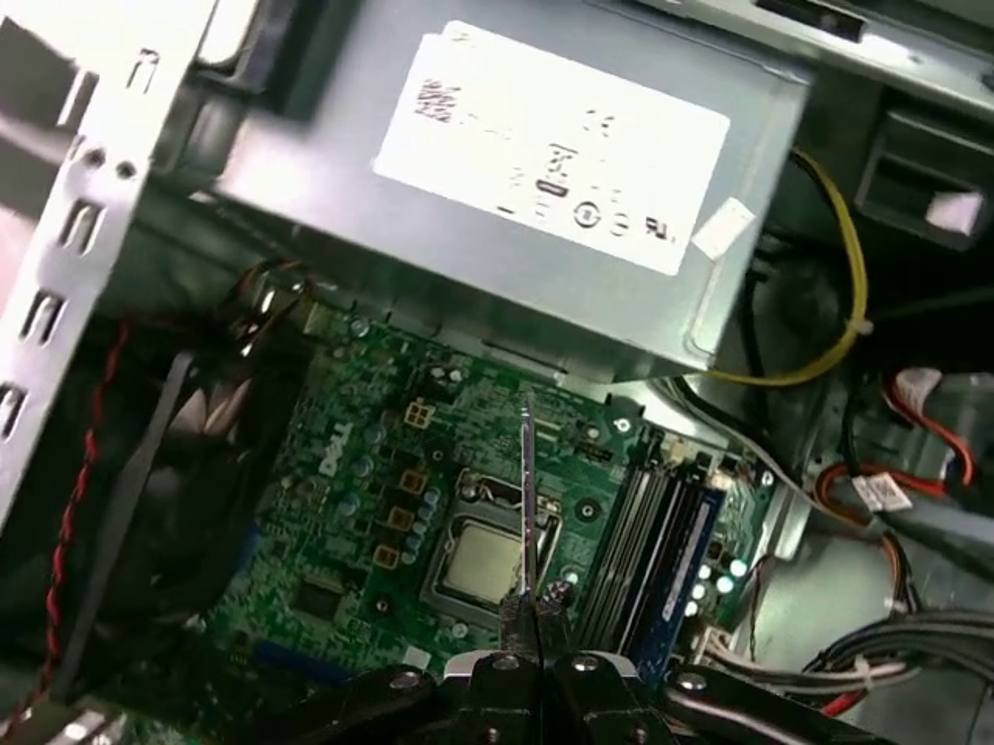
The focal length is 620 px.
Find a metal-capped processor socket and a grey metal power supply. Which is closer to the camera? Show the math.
Metal-capped processor socket: pixel (474, 561), depth ≈ 28.3 cm
Grey metal power supply: pixel (513, 200), depth ≈ 15.1 cm
Comparison: 15.1 < 28.3
Closer: grey metal power supply
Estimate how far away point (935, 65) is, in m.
0.14
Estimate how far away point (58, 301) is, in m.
0.14
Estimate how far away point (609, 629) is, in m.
0.28
